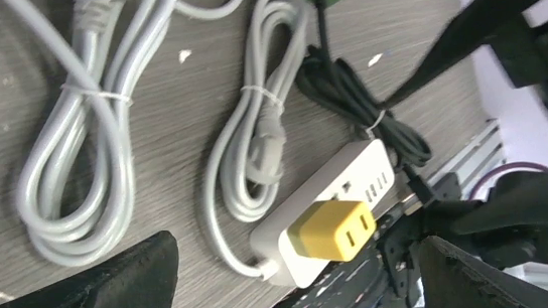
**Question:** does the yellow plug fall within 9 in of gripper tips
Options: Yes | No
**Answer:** Yes

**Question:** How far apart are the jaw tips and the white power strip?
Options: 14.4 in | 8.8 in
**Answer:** 8.8 in

